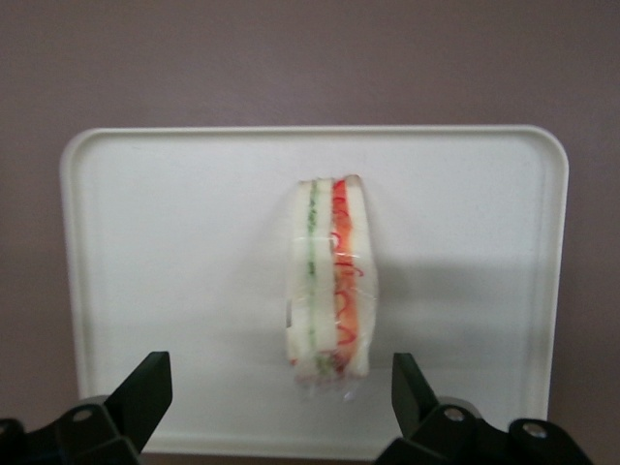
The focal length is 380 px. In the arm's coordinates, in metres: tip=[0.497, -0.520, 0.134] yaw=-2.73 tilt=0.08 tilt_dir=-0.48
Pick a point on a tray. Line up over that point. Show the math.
Tray: at (177, 213)
Going straight down, the gripper lands at: (296, 316)
Gap right in the picture ≈ -0.100 m
Gap up in the picture ≈ 0.059 m
Picture right, in the arm's axes = (cos(yaw), sin(yaw)) = (cos(-2.73), sin(-2.73)) = (-0.916, -0.400)
Picture up, in the arm's axes = (-sin(yaw), cos(yaw)) = (0.400, -0.916)
Move = gap right · picture right + gap up · picture up = -0.100 · (-0.916, -0.400) + 0.059 · (0.400, -0.916) = (0.115, -0.014) m
Goal = tip + move = (0.497, -0.520) + (0.115, -0.014) = (0.612, -0.534) m
Length of the move = √(0.115² + (-0.014)²) = 0.116 m
Lined up before moving (within 0.02 m)? 0.116 ≥ 0.02, so no
